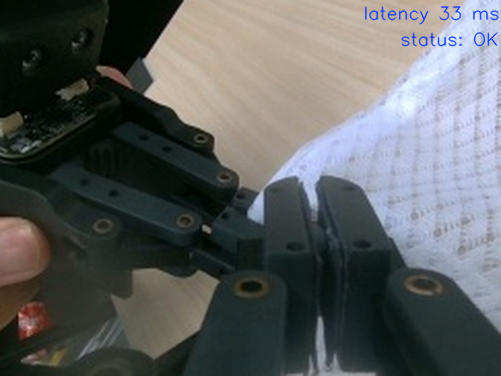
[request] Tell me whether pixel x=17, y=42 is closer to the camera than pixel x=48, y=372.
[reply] Yes
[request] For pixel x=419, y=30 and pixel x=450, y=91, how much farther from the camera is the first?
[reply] 1.2 inches
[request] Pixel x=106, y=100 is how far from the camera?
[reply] 6.1 inches
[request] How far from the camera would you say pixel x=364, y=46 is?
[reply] 8.4 inches
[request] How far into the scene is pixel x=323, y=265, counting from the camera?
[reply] 3.2 inches
